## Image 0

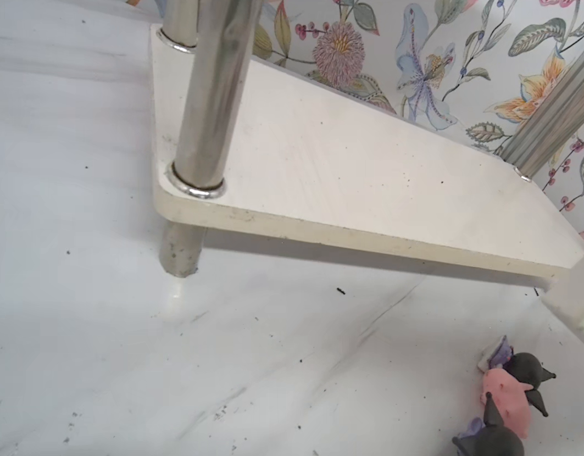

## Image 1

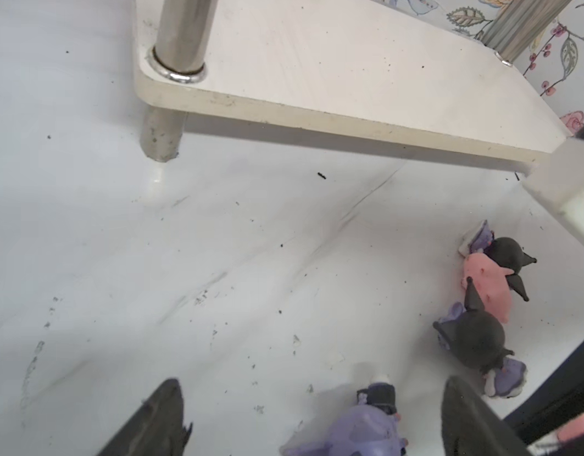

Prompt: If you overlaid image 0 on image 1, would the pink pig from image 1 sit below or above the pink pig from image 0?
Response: above

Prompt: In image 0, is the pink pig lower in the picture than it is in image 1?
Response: yes

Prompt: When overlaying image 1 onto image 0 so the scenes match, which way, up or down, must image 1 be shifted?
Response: down

